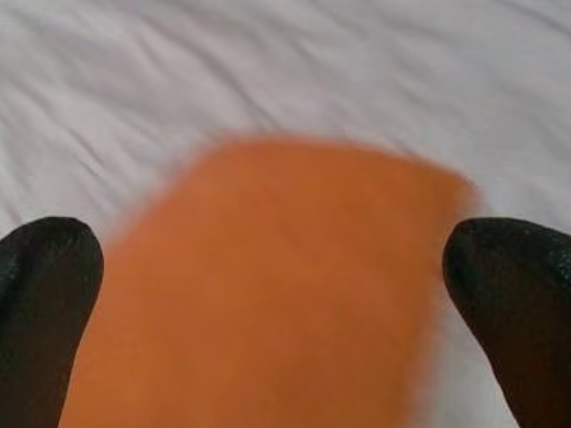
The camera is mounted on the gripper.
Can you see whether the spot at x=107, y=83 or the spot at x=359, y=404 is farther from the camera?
the spot at x=107, y=83

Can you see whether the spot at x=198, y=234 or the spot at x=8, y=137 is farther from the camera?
the spot at x=8, y=137

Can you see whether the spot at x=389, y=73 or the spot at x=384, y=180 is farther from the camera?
the spot at x=389, y=73

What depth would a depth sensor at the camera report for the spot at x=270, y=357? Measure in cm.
25.7 centimeters

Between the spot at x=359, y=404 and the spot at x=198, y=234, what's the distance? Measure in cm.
13.1 centimeters

